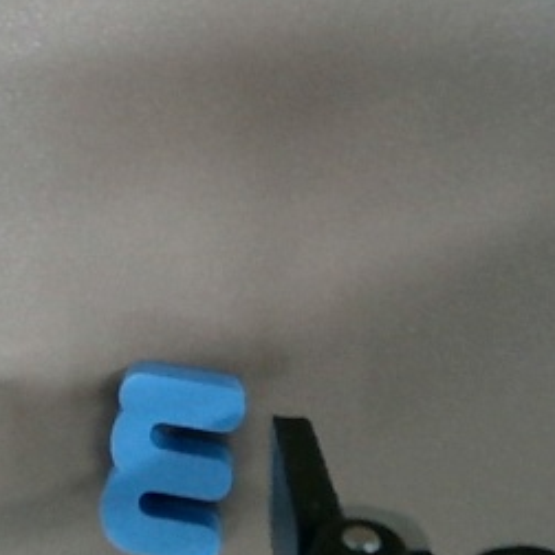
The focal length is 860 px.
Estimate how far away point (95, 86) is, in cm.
16.6
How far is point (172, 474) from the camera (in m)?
0.165
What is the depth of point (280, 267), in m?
0.168
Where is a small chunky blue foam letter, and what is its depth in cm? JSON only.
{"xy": [170, 474], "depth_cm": 16.5}
